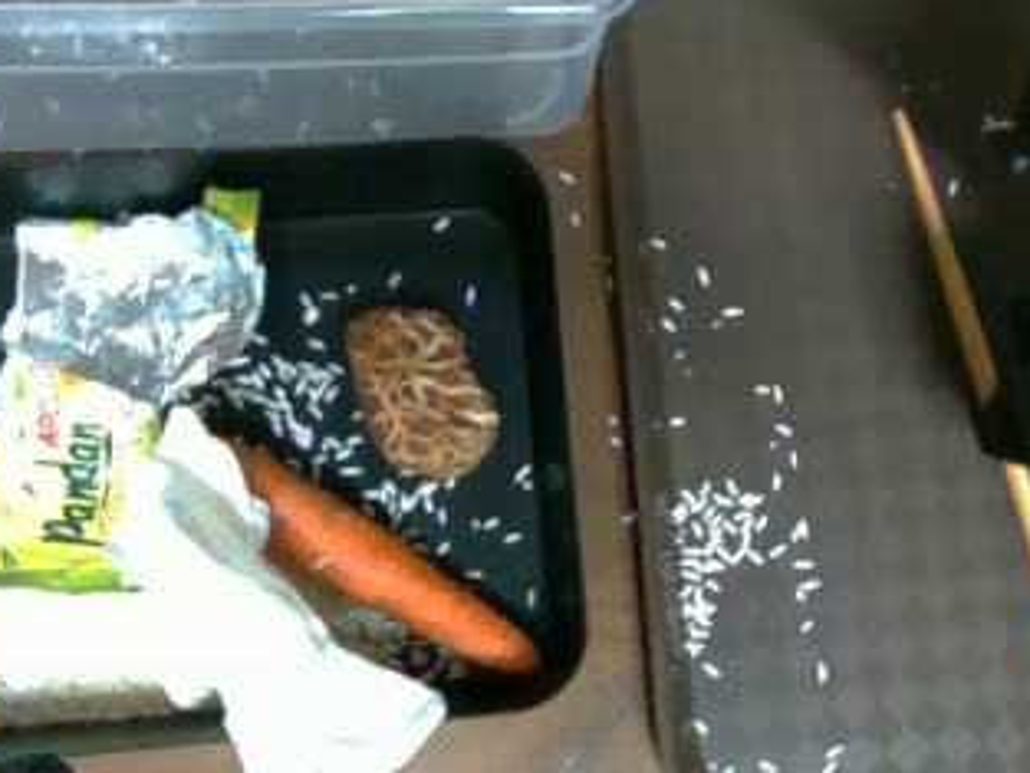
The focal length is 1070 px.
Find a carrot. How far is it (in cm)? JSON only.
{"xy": [334, 544], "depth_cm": 33.8}
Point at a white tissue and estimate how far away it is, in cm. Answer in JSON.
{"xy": [334, 718], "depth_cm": 29.2}
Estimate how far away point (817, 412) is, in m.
0.386
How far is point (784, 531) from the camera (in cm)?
37.6
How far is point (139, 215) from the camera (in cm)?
36.6
